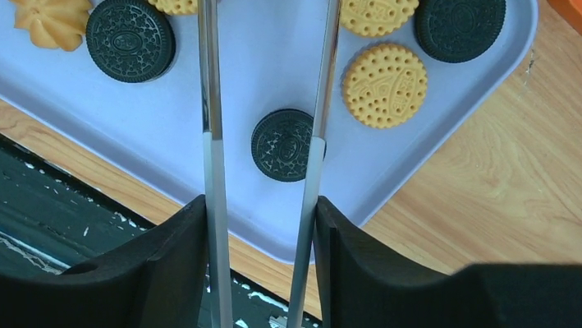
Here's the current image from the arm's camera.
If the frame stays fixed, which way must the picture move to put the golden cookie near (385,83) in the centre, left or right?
left
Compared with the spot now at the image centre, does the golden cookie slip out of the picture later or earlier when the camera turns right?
later
